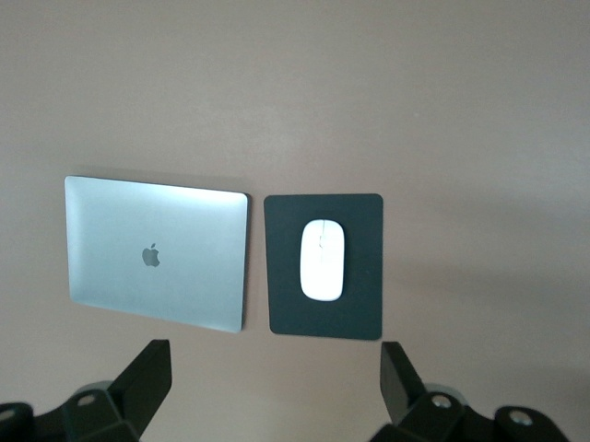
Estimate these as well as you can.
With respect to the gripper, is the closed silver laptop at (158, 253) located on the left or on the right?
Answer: left
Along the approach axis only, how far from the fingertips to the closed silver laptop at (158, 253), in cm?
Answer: 37.8
